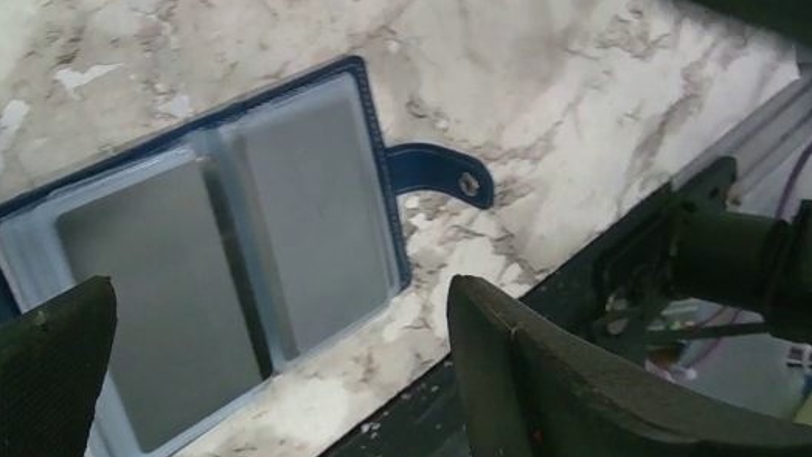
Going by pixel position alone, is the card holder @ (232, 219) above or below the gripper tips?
above
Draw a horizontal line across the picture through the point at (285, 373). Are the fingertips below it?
no
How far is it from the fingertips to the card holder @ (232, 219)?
0.077 m
